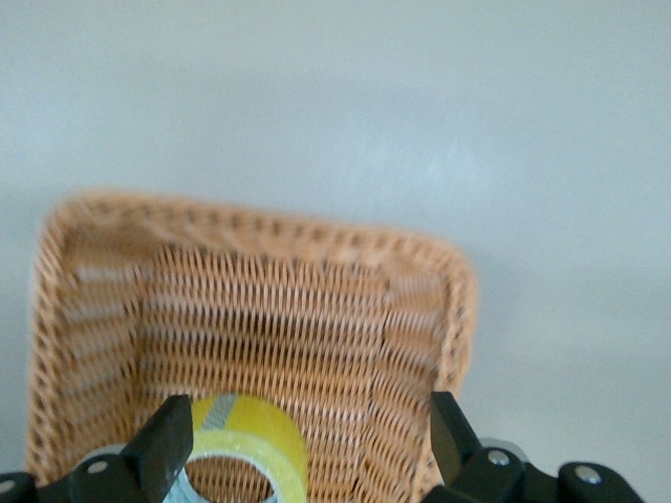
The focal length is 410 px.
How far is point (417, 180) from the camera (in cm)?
28.3
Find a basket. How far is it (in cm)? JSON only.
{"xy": [169, 296], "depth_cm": 28.2}
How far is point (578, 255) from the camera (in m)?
0.294
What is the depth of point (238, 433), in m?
0.251
